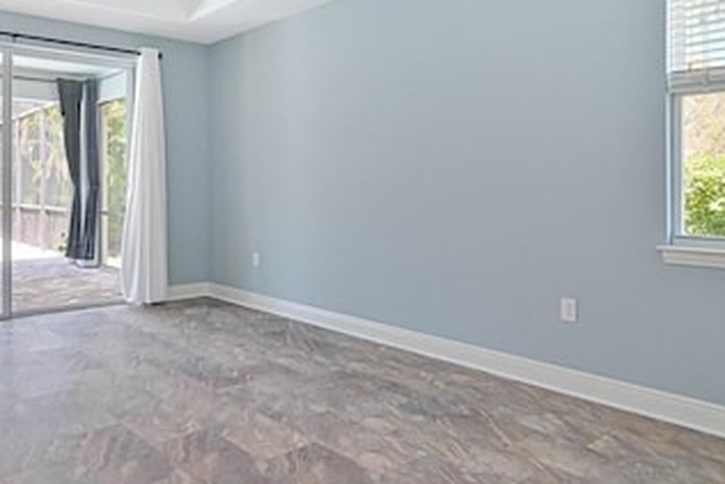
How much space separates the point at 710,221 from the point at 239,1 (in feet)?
11.1

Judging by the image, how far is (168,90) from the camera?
549 cm

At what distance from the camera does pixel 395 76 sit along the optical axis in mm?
4214

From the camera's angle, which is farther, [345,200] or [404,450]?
[345,200]

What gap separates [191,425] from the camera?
2.77 meters

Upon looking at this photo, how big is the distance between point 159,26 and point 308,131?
1.72 meters

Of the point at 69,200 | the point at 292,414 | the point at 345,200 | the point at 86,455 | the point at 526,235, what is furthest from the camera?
the point at 69,200

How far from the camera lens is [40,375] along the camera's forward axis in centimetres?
329

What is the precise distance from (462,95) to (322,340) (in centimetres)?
196

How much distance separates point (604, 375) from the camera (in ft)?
11.3

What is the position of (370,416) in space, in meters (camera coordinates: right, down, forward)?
(0.00, 0.84, 3.04)

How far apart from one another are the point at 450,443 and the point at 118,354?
223 cm

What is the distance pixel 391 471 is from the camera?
8.15 ft

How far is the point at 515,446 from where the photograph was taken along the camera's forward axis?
9.25 ft

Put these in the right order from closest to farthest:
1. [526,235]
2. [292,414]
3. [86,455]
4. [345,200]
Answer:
[86,455] → [292,414] → [526,235] → [345,200]

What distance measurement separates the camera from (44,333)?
4164 mm

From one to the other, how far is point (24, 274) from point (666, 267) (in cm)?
593

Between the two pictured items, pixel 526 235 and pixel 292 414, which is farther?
pixel 526 235

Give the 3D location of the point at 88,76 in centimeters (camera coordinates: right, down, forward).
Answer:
(-326, -195, 645)

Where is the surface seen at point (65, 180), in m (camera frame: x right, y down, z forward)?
(-3.54, -0.73, 6.50)

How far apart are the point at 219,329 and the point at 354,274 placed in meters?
1.13

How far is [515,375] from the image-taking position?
376 cm
